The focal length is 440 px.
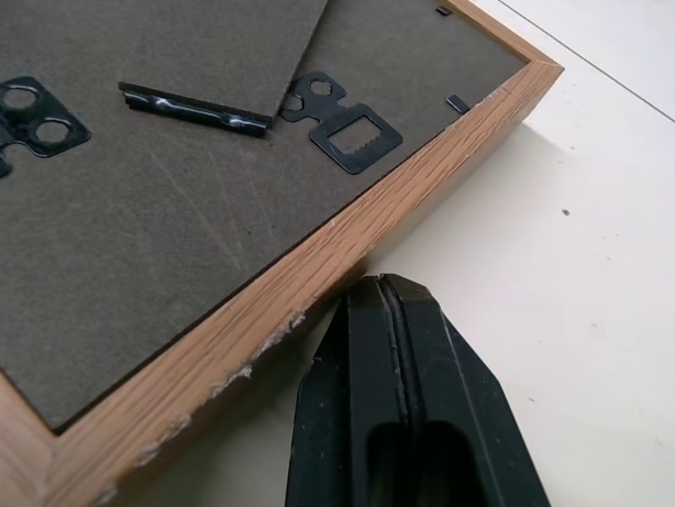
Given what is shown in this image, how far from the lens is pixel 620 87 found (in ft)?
0.644

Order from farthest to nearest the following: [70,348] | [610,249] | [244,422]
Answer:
1. [610,249]
2. [244,422]
3. [70,348]

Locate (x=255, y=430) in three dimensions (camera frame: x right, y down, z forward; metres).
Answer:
(-0.016, 0.035, 0.087)

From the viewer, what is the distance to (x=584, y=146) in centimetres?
16.2

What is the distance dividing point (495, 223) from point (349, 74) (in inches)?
2.42

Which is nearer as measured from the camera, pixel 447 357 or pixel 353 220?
pixel 447 357

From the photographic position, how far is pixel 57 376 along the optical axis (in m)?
0.060

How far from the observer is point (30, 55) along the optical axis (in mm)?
93

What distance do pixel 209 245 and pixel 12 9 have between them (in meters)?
0.078

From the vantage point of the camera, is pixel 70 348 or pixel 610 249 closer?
pixel 70 348

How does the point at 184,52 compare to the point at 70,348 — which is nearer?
the point at 70,348

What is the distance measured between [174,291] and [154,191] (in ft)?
0.071

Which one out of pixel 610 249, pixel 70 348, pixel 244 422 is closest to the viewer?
pixel 70 348

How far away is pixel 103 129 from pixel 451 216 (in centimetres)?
9.3

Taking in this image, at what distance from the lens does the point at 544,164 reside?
151 mm

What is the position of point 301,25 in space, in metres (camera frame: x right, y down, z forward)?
(-0.009, -0.059, 0.111)

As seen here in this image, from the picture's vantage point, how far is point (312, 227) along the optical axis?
0.084 m

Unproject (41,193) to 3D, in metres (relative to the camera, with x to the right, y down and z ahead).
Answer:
(-0.052, -0.011, 0.075)

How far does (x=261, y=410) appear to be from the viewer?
89mm

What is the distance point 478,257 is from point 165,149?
0.085m

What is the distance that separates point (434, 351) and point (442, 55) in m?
0.098

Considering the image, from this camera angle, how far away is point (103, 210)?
0.076 meters

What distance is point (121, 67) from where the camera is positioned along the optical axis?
0.096 m
